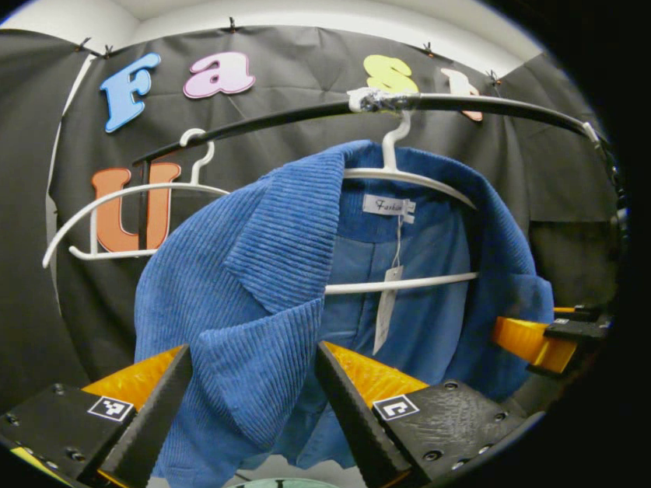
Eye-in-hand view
### Estimate how far from the lens the point at x=453, y=241 is. Report lengths in millimeters.
About 205 millimeters

### From the camera's point of view, is the point at x=98, y=365 more than 300 millimeters away? True or false?
True

### i need the depth for the point at x=421, y=191
Report lengths in millimeters.
About 192 millimeters

